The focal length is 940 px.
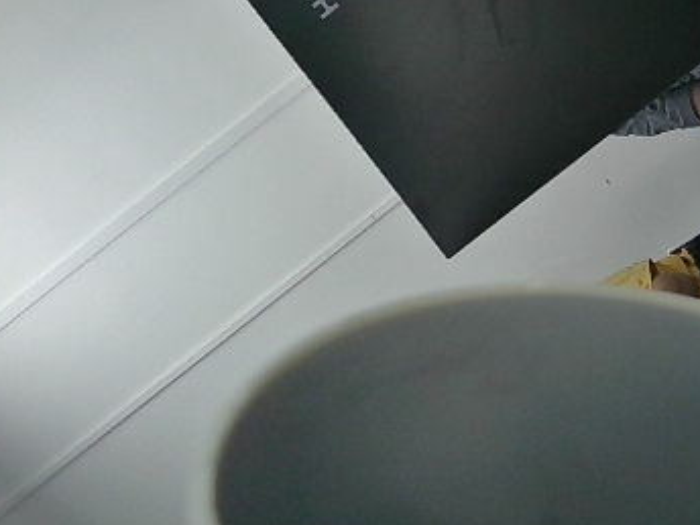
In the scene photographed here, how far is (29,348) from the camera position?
2.74 metres

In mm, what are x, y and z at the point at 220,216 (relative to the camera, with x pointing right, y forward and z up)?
(-353, 2662, 129)

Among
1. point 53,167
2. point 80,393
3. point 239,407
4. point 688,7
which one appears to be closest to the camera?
point 239,407

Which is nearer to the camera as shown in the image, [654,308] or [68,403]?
[654,308]

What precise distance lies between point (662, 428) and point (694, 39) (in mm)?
662

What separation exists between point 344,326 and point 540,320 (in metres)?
0.03

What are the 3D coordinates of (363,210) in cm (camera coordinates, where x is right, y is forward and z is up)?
(3.8, 268.8, 14.8)

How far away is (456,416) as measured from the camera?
144mm

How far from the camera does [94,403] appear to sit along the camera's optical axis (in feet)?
9.19

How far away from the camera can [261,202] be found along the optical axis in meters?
2.66

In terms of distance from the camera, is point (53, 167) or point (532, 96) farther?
point (53, 167)

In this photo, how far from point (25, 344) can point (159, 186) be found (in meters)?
0.57

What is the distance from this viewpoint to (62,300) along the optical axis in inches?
106.32

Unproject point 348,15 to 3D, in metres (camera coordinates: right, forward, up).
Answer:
(-0.002, 0.753, 0.200)

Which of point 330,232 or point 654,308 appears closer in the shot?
point 654,308

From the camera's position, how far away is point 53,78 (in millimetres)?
2518

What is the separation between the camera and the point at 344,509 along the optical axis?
0.461ft

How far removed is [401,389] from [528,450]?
0.02 meters

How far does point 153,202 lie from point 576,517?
256.1cm

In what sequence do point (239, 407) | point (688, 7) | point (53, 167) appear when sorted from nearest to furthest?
1. point (239, 407)
2. point (688, 7)
3. point (53, 167)

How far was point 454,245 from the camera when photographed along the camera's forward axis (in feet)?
2.46

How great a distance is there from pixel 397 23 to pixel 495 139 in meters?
0.12

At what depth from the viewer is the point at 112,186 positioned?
8.579 ft
